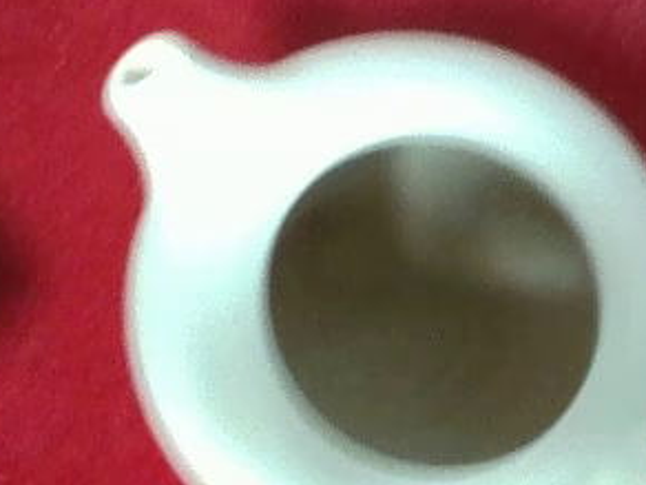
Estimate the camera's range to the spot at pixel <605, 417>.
7.4 in.
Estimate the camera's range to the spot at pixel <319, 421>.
7.2 in.
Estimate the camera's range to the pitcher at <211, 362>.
7.2 in.
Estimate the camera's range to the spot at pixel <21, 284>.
9.2 in.
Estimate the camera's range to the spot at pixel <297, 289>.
9.2 in.
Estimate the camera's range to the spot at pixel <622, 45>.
9.6 in.
